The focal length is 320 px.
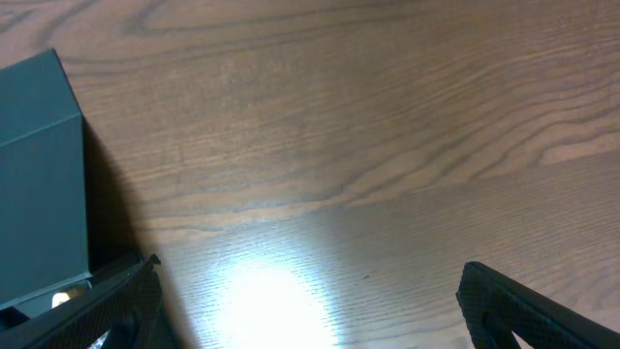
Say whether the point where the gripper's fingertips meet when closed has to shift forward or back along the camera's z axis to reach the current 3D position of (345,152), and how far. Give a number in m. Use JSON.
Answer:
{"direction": "forward", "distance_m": 0.256}

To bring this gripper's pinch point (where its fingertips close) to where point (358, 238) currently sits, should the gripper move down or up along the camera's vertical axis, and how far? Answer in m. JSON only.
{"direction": "down", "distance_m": 0.040}

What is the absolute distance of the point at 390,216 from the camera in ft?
1.166

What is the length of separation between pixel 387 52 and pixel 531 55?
158 millimetres

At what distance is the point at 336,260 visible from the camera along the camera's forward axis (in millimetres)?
360

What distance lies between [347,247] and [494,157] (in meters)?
0.193

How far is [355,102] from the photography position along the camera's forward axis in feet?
1.138

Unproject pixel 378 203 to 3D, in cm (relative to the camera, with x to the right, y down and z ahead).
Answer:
(8.0, 3.4, 35.4)

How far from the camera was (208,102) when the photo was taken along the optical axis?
0.349m

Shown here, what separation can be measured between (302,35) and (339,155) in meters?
0.138

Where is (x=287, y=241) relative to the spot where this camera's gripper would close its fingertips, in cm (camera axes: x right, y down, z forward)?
(-2.3, 4.3, 26.4)

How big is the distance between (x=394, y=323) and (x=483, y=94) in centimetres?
27.8

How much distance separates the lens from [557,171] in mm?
349

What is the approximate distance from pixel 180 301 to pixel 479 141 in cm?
38.8

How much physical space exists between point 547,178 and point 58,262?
50.4cm

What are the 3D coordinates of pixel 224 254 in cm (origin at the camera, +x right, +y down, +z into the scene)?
(-9.5, 9.4, 36.1)

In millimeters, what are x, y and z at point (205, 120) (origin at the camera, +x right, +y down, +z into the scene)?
(-113, -59, 351)

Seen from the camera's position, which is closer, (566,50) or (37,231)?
(37,231)

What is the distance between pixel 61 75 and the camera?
0.347 meters

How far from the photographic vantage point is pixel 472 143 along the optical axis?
348 millimetres

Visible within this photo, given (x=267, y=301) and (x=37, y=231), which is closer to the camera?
(x=37, y=231)

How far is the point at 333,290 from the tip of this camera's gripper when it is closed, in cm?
28.8

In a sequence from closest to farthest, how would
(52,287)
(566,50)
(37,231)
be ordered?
(52,287) < (37,231) < (566,50)

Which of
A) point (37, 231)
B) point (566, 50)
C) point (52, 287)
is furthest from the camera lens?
point (566, 50)

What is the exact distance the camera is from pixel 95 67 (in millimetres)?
348

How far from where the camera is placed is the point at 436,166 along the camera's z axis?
35.1 centimetres

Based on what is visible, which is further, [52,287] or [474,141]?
[474,141]
